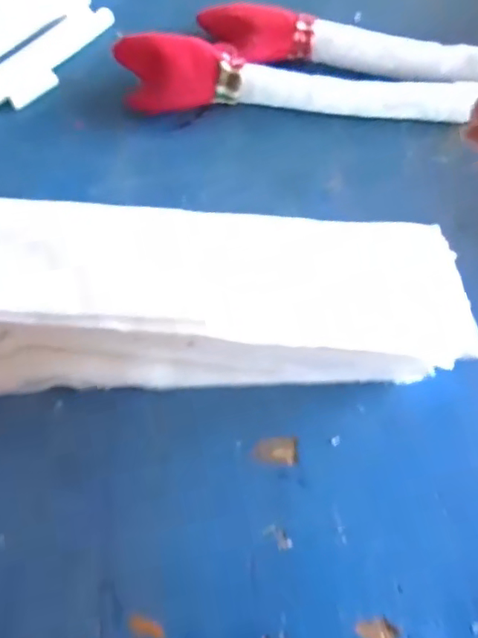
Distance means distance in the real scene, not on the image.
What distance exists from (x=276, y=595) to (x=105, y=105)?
42.1cm

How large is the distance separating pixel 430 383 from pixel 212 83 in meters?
0.307

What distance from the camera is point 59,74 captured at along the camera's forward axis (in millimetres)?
511

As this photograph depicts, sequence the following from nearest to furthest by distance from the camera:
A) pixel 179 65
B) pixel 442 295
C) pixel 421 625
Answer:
1. pixel 421 625
2. pixel 442 295
3. pixel 179 65

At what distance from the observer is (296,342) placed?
0.373 meters

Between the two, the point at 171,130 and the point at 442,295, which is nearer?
the point at 442,295

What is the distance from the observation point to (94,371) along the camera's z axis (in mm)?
386

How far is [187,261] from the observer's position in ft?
1.279

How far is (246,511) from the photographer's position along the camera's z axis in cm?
37.1

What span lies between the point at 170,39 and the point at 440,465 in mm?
400

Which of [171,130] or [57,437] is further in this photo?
[171,130]

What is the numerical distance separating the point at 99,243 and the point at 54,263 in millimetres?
34

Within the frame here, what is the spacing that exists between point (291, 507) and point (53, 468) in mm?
161

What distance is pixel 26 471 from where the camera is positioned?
37.2 cm

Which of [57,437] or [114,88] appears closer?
[57,437]

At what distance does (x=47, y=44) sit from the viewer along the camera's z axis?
52.1 centimetres

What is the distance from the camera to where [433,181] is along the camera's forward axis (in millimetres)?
493

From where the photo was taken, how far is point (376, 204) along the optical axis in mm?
490

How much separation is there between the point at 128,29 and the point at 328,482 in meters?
0.459

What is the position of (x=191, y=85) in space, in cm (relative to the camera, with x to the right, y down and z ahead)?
(-4.2, -20.2, 49.4)

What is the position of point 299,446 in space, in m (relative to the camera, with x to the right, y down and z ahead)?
(0.041, 0.088, 0.392)

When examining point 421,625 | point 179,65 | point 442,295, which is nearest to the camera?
point 421,625

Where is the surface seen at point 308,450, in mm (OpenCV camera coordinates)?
(47, 91, 391)
